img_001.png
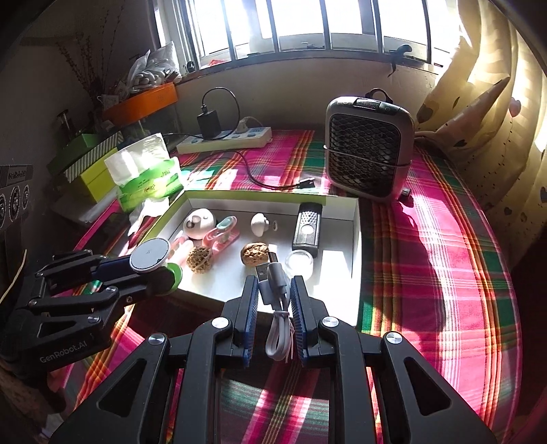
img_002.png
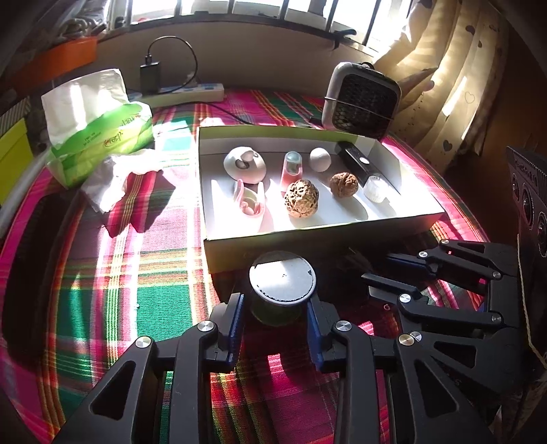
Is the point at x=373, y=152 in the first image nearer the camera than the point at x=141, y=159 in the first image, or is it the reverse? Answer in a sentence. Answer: It looks like the point at x=373, y=152 in the first image is nearer.
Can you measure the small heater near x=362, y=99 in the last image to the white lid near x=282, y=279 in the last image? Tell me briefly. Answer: About 303 mm.
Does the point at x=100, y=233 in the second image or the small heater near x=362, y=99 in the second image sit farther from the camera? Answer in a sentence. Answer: That would be the small heater near x=362, y=99 in the second image.
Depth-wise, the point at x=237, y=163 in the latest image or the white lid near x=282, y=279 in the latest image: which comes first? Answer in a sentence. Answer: That would be the white lid near x=282, y=279 in the latest image.
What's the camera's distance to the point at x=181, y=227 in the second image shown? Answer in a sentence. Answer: Its depth is about 150 mm.
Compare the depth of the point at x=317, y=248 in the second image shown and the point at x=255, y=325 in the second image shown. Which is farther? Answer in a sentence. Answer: The point at x=317, y=248 in the second image shown is the farther one.
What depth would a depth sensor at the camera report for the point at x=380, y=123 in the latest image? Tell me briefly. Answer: Depth: 277 mm.
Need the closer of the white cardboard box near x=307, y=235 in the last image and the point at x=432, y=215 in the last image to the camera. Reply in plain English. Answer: The white cardboard box near x=307, y=235 in the last image, I think.
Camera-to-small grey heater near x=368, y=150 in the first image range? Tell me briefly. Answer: Roughly 223 mm from the viewpoint.
